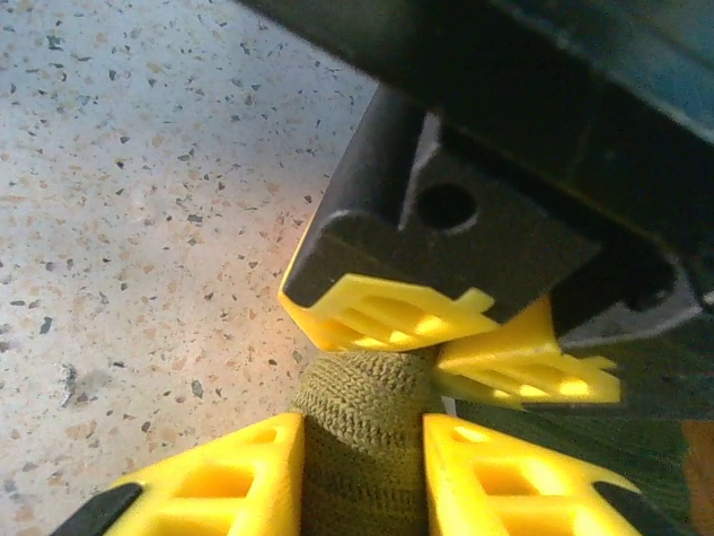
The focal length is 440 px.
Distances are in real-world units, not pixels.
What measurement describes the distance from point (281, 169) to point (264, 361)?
61mm

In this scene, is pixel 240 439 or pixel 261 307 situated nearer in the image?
pixel 240 439

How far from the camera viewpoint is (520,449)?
7.3 centimetres

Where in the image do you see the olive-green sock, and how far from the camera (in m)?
[361, 444], 0.082 m

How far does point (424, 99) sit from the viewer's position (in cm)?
3.4

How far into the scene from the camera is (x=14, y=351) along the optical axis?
100 millimetres

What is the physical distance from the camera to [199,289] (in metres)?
0.120

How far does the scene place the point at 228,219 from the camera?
0.425ft

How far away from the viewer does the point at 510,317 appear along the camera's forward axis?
55 millimetres

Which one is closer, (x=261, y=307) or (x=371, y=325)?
(x=371, y=325)

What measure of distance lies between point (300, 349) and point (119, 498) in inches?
2.59

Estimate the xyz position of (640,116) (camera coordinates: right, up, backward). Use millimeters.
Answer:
(20, 11, -30)

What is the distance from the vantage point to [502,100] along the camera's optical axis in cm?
3.3

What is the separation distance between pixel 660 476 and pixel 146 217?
0.169 metres

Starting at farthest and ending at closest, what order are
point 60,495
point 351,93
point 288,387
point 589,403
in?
1. point 351,93
2. point 288,387
3. point 60,495
4. point 589,403

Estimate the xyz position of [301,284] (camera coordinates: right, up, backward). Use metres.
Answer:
(-0.009, -0.003, -0.069)

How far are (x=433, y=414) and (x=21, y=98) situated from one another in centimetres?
13.6

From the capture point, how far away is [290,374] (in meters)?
0.120
